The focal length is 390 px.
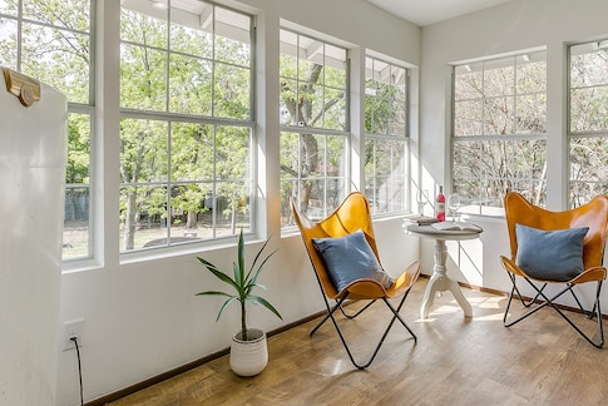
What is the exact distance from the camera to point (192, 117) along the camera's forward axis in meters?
2.57

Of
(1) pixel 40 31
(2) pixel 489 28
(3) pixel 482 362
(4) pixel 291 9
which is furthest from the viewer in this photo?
(2) pixel 489 28

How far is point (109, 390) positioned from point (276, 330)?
1.14 m

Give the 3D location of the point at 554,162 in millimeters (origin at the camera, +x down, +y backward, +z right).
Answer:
(-366, -3320, 2250)

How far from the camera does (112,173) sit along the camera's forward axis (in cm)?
220

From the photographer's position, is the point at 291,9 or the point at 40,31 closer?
the point at 40,31

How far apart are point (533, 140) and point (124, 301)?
11.9ft

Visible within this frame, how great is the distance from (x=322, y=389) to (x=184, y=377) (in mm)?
842

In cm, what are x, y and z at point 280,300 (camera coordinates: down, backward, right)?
(74, -305, -17)

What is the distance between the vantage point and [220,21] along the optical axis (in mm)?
2731

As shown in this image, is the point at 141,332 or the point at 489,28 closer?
the point at 141,332

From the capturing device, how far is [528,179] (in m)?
3.61

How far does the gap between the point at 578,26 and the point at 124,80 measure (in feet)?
11.8

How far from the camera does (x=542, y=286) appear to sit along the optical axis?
3.46 metres

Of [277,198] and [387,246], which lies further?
[387,246]

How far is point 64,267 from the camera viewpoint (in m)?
2.14

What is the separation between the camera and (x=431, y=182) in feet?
14.0

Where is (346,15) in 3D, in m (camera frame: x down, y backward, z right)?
(-1.71, -3.42, 0.39)

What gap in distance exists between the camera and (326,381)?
234 cm

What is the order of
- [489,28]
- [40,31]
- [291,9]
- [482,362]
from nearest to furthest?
[40,31], [482,362], [291,9], [489,28]

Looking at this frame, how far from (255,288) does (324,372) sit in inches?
30.8

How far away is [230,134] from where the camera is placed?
9.22ft

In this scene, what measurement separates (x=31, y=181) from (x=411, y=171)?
3828 mm
